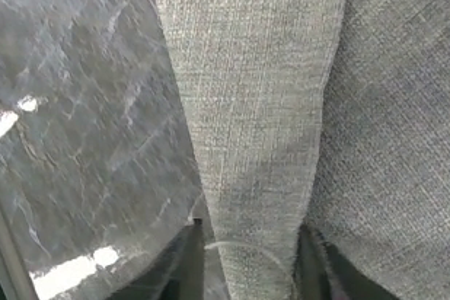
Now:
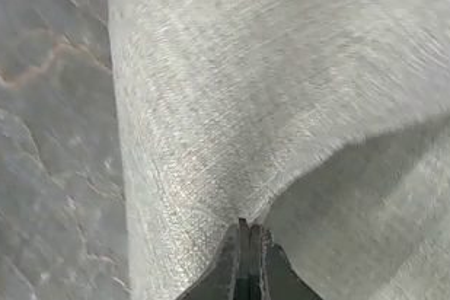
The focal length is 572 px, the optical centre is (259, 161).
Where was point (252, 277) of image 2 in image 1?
on the gripper
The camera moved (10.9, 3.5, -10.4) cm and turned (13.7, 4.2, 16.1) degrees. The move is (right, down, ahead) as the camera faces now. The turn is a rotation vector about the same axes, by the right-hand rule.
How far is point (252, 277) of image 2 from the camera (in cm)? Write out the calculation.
Same point in image 1: it moves with the camera, so can't triangulate
Estimated depth ≈ 10.8 cm
